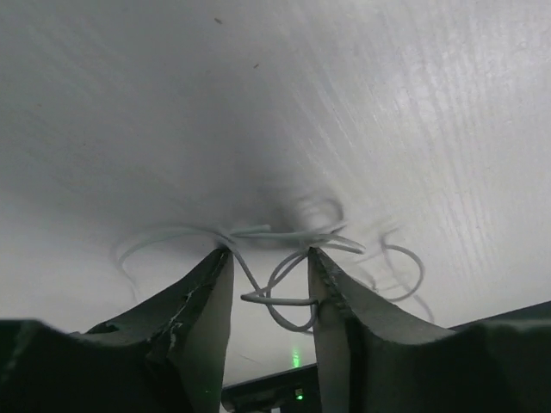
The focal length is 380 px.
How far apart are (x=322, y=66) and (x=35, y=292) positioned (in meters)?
0.159

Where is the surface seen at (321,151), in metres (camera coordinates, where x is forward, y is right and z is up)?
(0.114, 0.014, 0.017)

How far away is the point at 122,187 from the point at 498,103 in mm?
115

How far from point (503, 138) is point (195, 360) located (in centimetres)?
10.9

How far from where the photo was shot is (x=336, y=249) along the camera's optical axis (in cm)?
16.0

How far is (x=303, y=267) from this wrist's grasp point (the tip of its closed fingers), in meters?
0.018

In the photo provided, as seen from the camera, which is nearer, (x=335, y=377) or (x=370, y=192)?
(x=335, y=377)

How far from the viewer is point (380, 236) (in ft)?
0.508

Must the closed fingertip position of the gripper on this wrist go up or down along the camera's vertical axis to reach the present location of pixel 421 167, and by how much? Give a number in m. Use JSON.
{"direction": "up", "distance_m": 0.033}

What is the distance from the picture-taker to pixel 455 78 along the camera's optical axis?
97 millimetres

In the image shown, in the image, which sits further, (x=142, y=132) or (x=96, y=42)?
(x=142, y=132)

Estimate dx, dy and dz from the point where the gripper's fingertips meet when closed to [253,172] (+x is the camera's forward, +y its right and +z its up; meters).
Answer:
(-0.031, -0.006, 0.031)

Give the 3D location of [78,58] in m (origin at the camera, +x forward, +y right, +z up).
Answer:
(0.083, -0.044, 0.033)

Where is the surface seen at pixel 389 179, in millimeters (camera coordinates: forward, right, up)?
(127, 39, 9)

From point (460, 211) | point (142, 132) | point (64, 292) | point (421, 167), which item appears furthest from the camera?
point (64, 292)

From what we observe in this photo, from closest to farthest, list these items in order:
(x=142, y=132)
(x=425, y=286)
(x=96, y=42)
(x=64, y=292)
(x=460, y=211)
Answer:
(x=96, y=42), (x=142, y=132), (x=460, y=211), (x=64, y=292), (x=425, y=286)

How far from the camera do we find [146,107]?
95 millimetres

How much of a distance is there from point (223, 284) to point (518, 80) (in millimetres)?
102

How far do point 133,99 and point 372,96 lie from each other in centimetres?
6.2

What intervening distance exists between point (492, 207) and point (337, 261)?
0.067 metres

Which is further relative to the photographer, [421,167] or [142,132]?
[421,167]

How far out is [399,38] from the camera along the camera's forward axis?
0.087 metres

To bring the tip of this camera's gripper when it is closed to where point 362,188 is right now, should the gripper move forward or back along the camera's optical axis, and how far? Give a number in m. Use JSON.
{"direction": "back", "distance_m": 0.019}

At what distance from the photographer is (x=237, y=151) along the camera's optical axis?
0.111 m

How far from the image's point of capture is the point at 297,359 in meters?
0.284

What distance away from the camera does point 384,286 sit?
0.195m

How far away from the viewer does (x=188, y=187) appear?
0.396 feet
